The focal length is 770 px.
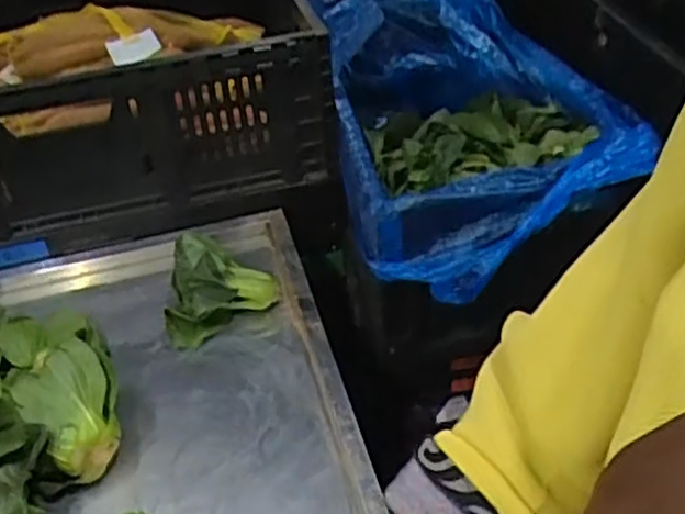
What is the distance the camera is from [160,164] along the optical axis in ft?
2.81

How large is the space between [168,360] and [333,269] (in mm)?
301

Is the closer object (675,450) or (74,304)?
(675,450)

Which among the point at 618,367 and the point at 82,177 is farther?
the point at 82,177

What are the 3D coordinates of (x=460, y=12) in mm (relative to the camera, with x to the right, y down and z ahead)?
(167, -347, 1099)

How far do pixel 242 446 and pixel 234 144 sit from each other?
345 millimetres

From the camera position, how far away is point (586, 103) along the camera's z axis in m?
1.05

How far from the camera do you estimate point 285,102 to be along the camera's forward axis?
0.86 metres

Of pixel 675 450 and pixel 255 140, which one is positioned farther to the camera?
pixel 255 140

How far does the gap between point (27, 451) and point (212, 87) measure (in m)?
0.41

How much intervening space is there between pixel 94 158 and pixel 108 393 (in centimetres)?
28.8

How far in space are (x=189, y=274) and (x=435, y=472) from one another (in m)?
0.48

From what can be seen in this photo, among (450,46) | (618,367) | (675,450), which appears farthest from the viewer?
(450,46)

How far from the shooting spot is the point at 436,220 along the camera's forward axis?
72.5 cm

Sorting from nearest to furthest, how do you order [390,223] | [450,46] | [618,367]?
[618,367] → [390,223] → [450,46]

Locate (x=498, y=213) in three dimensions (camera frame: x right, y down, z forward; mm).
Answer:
(146, -41, 726)

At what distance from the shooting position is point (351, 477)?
2.143ft

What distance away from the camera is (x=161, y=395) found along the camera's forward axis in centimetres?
74.0

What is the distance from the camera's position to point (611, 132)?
95.4cm

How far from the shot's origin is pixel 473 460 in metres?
0.36

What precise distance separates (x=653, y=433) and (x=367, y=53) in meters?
0.91

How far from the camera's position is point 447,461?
36.9 cm

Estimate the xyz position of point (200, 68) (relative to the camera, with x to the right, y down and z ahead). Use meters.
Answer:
(-0.149, -0.197, 0.797)
